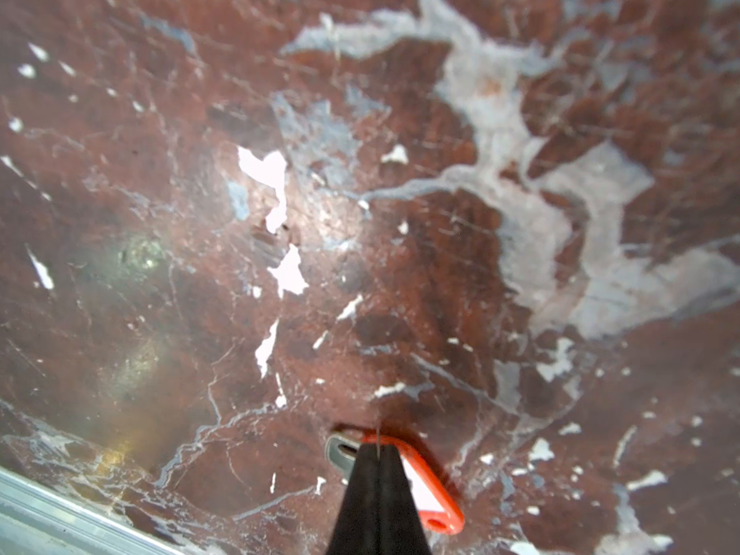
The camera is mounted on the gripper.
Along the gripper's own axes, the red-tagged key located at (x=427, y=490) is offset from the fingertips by 1.9 centimeters right, 2.2 centimeters down and 0.5 centimeters forward.
